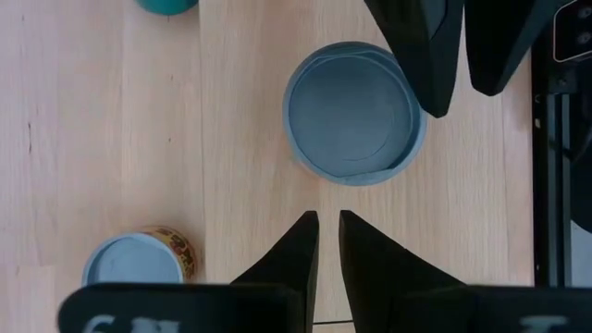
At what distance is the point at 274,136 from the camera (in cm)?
18.6

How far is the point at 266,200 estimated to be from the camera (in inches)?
7.27

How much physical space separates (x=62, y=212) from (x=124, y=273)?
7.3cm

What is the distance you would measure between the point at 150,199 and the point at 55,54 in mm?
130

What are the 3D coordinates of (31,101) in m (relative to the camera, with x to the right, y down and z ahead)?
(-0.199, -0.051, 0.221)

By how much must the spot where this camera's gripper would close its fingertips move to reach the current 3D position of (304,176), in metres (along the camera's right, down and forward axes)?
(-0.006, -0.015, 0.077)

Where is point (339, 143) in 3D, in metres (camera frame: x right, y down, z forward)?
(0.018, -0.012, 0.134)

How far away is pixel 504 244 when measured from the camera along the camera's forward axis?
19.7 centimetres

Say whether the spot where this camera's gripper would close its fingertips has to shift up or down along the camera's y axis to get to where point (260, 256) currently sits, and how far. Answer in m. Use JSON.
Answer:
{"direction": "down", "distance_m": 0.034}

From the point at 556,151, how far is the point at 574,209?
5.1 cm

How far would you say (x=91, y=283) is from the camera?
195 mm

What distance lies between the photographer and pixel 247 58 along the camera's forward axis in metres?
0.19

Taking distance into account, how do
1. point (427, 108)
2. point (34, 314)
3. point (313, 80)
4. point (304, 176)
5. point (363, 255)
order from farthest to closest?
1. point (34, 314)
2. point (304, 176)
3. point (313, 80)
4. point (427, 108)
5. point (363, 255)

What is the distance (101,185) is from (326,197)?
16.9 cm

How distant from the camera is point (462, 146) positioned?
0.643 ft

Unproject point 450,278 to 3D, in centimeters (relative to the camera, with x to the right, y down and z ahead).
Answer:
(3.1, 2.2, 6.0)

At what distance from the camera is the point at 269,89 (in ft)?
0.61

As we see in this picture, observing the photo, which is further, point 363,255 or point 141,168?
point 141,168

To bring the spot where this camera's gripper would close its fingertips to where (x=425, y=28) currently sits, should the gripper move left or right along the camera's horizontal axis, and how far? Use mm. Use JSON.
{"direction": "right", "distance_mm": 25}

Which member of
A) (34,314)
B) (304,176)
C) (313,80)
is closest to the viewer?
(313,80)

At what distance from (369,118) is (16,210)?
25.9 centimetres

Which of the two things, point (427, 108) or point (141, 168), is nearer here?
point (427, 108)

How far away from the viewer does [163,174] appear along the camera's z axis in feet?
0.74

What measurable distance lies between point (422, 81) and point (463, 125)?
11.6 centimetres

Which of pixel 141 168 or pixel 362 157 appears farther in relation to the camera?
pixel 141 168

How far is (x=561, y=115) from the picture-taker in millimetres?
247

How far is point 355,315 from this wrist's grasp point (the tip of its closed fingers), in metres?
0.03
